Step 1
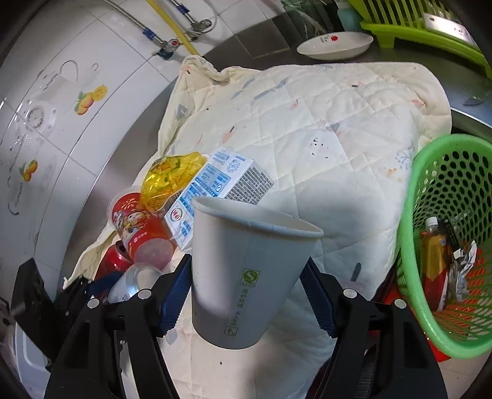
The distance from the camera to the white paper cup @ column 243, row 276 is 8 cm.
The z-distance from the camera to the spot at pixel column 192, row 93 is 43 cm.
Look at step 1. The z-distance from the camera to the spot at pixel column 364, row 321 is 5 cm.
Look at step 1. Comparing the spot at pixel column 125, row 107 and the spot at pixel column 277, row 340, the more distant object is the spot at pixel column 125, row 107.
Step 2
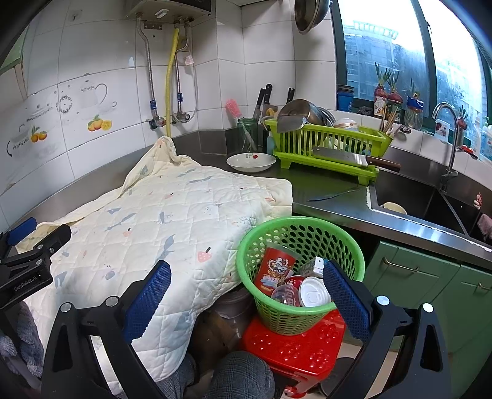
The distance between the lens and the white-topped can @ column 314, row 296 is 35 cm.
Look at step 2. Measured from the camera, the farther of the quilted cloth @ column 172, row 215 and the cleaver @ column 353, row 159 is the cleaver.
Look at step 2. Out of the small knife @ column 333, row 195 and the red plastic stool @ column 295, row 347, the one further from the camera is the small knife.
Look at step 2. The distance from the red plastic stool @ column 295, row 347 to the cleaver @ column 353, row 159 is 57 cm.
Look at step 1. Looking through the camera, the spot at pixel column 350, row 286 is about 11 cm away.
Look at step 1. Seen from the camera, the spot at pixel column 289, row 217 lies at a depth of 13 cm.
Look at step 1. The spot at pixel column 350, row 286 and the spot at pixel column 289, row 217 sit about 7 cm from each other.
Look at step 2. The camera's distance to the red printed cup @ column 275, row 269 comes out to 40 cm.
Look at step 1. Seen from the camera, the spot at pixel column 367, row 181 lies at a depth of 14 cm.
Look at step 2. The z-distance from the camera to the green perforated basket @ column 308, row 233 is 47 cm.
